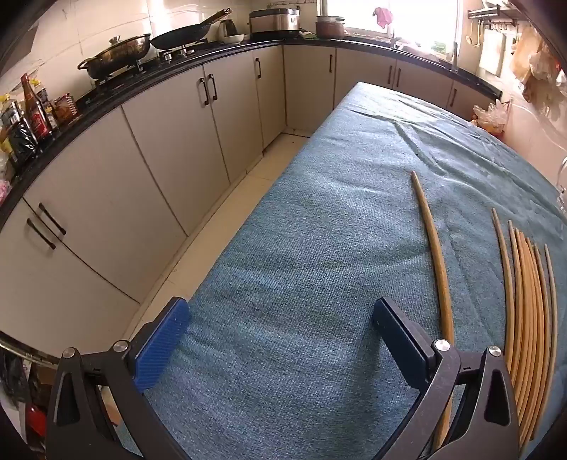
What is the direct line distance between point column 337, row 255 and point column 297, row 208, in m? No need to be exact.
0.04 m
Which sits further from the lens, point column 181, row 228 or point column 337, row 255?
point column 181, row 228
How far do you reckon point column 206, row 110 is from point column 181, row 228, in m? No need to be exact.
0.53 m
Can you tell how much farther the camera is from point column 206, row 110 than from point column 249, row 358, in m? No need to be exact.
0.68 m
Work out how far point column 416, row 294 is from the camera's viewpoint. I need it in m. No need to be exact.
0.11 m
Quick one: point column 297, row 208 nearer the lens than point column 148, row 129? Answer yes or no.
yes
Next, the distance between point column 416, row 294 and point column 249, row 358. I need it in m. No need to be exact.
0.10 m
